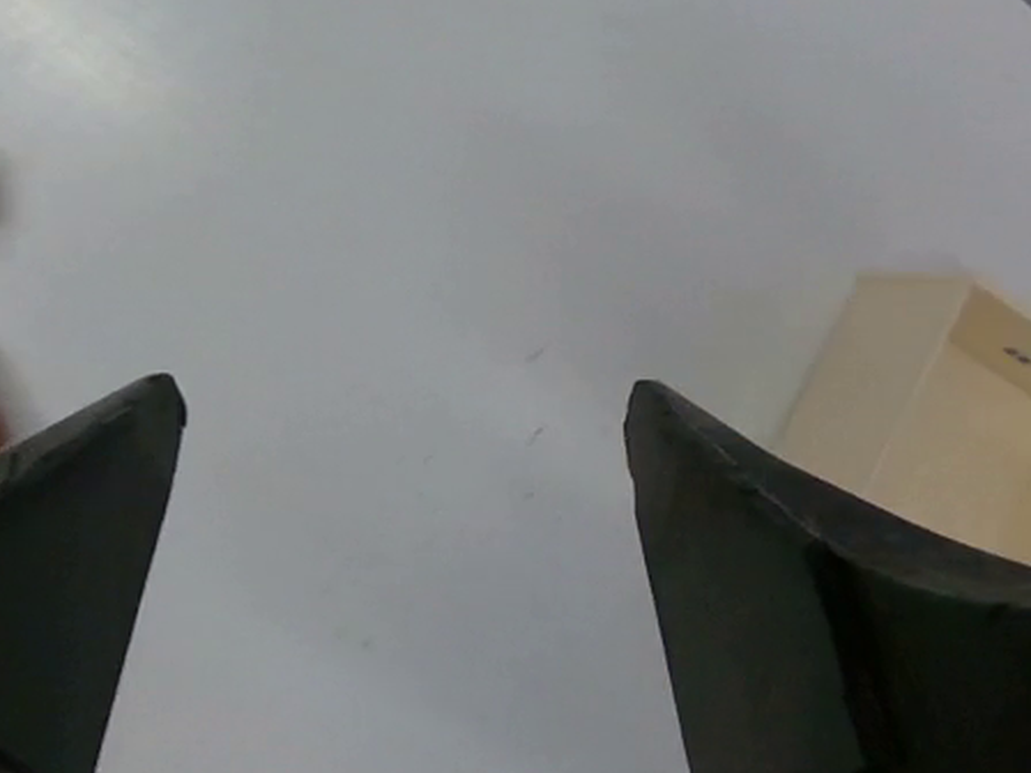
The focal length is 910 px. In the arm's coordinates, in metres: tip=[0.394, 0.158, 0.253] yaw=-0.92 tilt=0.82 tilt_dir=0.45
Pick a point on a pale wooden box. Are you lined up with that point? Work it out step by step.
Pale wooden box: pixel (949, 406)
Spot straight below the gripper: (307, 286)
Offset right in the image ≈ 0.318 m
Offset up in the image ≈ -0.065 m
Image right, in the arm's axes = (cos(yaw), sin(yaw)) = (cos(-0.92), sin(-0.92)) = (0.606, -0.796)
Image up, in the arm's axes = (-sin(yaw), cos(yaw)) = (0.796, 0.606)
Move = offset right * image right + offset up * image up = 0.318 * (0.606, -0.796) + (-0.065) * (0.796, 0.606) = (0.141, -0.293) m
Goal = tip + move = (0.394, 0.158) + (0.141, -0.293) = (0.535, -0.135) m
Distance to move = sqrt(0.141^2 + (-0.293)^2) = 0.325 m
Lined up (within 0.02 m)? 0.325 >= 0.02, so no
